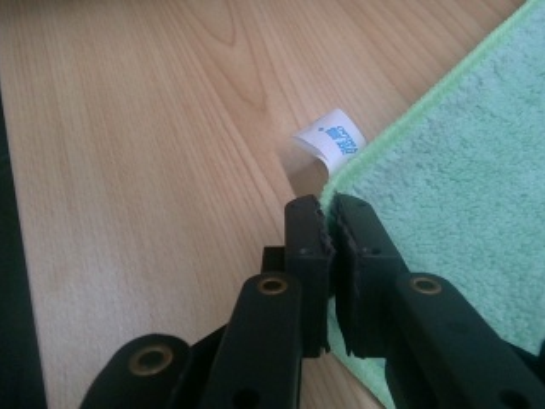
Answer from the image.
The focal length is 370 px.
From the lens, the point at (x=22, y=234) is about 0.14 meters away.
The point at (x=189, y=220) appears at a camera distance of 0.13 meters.
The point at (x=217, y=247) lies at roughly 0.13 meters from the camera.
